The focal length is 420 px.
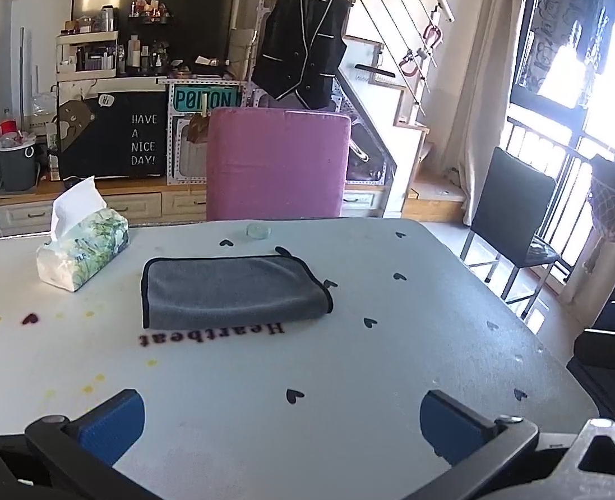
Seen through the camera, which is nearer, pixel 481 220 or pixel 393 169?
pixel 481 220

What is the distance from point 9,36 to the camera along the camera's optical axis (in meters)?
1.750

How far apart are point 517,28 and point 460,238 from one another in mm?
1674

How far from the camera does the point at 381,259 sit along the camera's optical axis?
87.5 cm

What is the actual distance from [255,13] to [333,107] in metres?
0.686

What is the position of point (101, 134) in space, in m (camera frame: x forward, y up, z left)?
(1.991, 0.646, 1.087)

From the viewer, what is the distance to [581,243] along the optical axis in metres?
2.377

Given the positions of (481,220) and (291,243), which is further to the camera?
(481,220)

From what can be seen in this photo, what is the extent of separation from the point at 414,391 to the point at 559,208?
8.593 ft

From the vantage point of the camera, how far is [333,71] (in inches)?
83.62

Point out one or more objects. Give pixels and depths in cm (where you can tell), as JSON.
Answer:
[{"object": "pale table", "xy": [340, 381], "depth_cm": 56.2}, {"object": "tissue box", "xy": [84, 252], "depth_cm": 61.9}, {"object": "black chair", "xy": [513, 218], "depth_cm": 182.7}, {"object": "small round glass lid", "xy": [258, 229]}, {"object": "pink chair", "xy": [278, 165], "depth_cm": 211.4}]

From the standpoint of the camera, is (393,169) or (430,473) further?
(393,169)

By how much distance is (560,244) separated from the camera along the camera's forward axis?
8.396ft

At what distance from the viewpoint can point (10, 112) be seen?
1934mm

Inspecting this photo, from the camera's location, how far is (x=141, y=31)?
1886 millimetres

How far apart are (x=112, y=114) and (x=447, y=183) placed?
2.487 m

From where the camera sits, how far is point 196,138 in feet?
6.972

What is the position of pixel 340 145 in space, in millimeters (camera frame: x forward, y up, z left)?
(2228, 572, -183)
